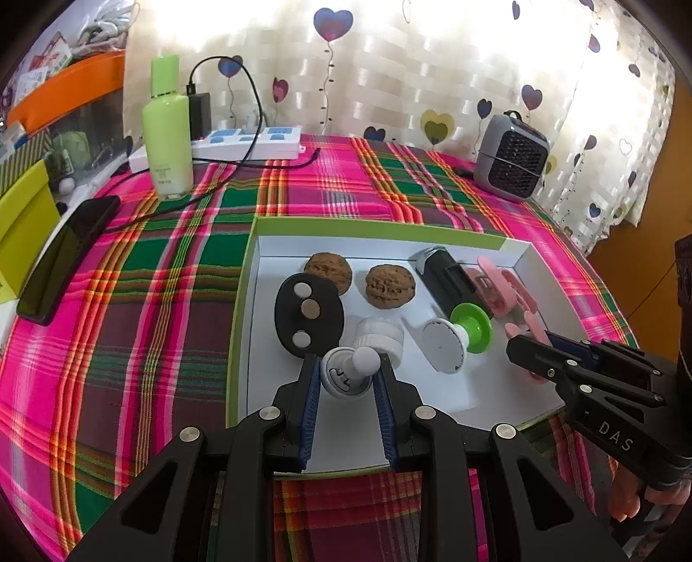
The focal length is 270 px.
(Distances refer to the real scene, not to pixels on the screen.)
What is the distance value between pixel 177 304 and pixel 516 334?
0.730 feet

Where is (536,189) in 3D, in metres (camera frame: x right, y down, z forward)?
(0.456, -0.250, 0.478)

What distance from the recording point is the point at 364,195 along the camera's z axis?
266 millimetres

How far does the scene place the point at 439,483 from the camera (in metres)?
0.048

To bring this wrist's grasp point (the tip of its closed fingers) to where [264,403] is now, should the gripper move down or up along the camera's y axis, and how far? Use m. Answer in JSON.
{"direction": "down", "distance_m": 0.020}

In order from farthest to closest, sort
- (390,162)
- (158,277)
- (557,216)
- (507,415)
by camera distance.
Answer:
1. (557,216)
2. (390,162)
3. (158,277)
4. (507,415)

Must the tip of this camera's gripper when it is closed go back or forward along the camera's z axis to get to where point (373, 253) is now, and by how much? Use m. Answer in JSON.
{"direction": "forward", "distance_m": 0.064}

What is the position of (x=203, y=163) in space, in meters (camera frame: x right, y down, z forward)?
(-0.185, -0.169, 0.279)

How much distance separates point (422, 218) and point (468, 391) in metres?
0.173

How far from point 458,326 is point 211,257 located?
174 millimetres

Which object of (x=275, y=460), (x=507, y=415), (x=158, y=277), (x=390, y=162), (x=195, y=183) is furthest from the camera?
(x=390, y=162)

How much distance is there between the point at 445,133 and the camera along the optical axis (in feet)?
1.436

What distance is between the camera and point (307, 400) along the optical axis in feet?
0.283

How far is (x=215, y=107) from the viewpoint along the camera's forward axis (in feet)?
1.148

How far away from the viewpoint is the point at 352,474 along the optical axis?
0.082m

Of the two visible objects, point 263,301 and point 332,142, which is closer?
point 263,301

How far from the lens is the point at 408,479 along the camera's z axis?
4.18 inches

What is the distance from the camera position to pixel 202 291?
6.23 inches

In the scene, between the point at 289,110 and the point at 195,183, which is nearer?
the point at 195,183

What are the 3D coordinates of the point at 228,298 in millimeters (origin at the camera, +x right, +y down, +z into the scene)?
(-75, 3, 158)

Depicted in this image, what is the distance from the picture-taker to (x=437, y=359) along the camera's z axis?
14.5 centimetres

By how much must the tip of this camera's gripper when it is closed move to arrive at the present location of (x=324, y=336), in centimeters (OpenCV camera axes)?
(-1.1, -1.3, 0.5)

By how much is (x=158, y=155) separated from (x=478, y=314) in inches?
11.58

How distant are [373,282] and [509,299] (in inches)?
4.16

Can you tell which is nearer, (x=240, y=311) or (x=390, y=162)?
(x=240, y=311)

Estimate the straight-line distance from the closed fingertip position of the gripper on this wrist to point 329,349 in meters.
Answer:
0.011

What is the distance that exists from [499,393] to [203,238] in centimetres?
24.4
